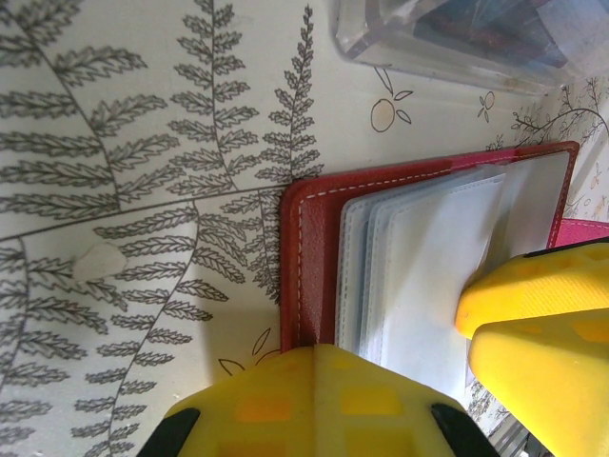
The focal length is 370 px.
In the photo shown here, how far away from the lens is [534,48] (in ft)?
0.420

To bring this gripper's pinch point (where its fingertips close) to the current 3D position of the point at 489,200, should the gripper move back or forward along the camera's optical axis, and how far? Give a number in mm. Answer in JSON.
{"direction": "forward", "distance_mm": 30}

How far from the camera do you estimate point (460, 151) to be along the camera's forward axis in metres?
0.116

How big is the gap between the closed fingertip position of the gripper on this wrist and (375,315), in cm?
2.0

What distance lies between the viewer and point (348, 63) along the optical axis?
0.078 metres

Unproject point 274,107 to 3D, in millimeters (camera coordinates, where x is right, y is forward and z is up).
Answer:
(-6, 70, 23)

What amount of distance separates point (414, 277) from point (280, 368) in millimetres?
48

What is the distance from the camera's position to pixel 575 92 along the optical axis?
16.4cm

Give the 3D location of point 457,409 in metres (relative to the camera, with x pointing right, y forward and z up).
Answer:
(0.025, 0.061, -0.030)

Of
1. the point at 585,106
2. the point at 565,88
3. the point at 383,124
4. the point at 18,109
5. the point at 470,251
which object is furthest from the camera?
the point at 585,106

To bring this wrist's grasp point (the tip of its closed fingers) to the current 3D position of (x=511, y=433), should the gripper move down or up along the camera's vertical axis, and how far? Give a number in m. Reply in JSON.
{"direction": "down", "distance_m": 0.123}

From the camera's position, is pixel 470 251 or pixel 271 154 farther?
pixel 470 251

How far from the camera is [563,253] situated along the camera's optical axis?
0.133 metres

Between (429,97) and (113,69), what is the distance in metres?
0.077

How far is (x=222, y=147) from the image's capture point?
0.065 meters

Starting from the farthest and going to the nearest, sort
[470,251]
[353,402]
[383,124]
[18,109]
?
[470,251] > [383,124] > [353,402] > [18,109]

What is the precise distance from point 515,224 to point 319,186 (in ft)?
0.367

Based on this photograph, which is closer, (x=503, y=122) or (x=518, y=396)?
(x=518, y=396)

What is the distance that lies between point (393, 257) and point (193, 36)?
0.066 meters

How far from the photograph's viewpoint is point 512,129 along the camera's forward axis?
0.443 feet

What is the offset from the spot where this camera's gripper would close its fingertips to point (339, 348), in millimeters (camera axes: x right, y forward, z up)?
(6, -6, 6)

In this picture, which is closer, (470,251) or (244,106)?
(244,106)

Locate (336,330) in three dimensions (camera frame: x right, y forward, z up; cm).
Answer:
(0.7, 9.6, -2.6)

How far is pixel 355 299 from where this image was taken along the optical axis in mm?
94

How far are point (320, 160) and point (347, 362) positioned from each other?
0.044 m

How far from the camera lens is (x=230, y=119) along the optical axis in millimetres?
65

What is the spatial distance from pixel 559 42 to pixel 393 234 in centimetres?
11.4
